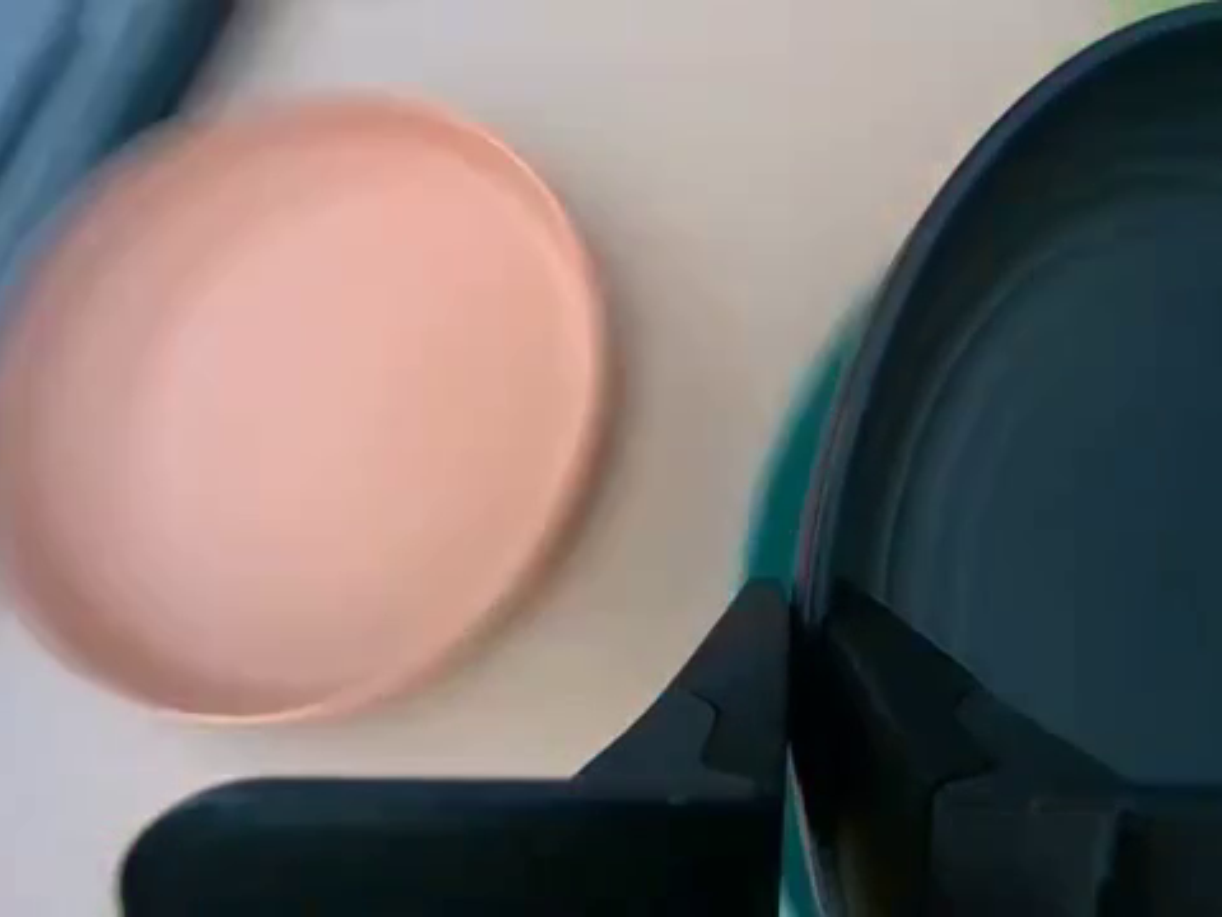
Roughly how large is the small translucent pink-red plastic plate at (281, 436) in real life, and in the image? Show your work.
Physical span ≈ 19.6 cm
Edge pixels: (147, 702), (441, 114)
Span in pixels = √((441 − 147)² + (702 − 114)²) = 657 px
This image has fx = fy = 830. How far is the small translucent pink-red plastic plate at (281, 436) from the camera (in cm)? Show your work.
Depth = focal length × physical span ÷ span in pixels = 830 × 19.6 ÷ 657 = 24.8 cm
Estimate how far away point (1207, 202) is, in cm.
14.0
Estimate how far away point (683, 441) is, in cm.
23.5
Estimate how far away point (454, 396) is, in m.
0.247
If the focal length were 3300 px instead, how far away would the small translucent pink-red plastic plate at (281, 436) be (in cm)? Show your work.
Depth = focal length × physical span ÷ span in pixels = 3300 × 19.6 ÷ 657 = 98.4 cm
